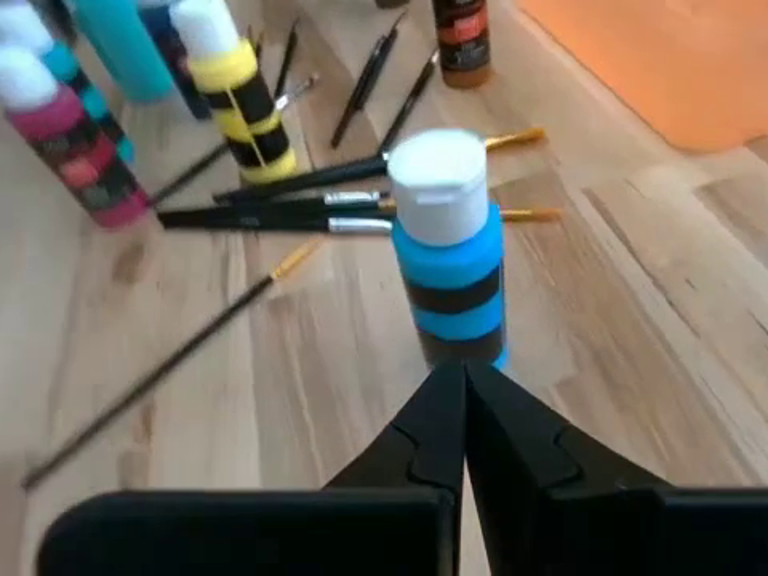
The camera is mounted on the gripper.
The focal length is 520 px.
(1) What movement along the gripper's own three axes takes its tips to the orange tray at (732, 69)?
Solution: right: 12.4 centimetres, up: 6.6 centimetres, forward: 14.7 centimetres
(2) The distance from the gripper fingertips to the pink bottle at (48, 117) is what?
Solution: 26.4 centimetres
(3) Robot, how far forward along the tool axis is the brown bottle at (458, 71) from your fingertips?
Solution: 26.8 centimetres
(4) Give the two-axis move, ignoring depth, that centers the gripper on the yellow bottle at (223, 58).
Solution: left: 10.8 centimetres, up: 7.2 centimetres
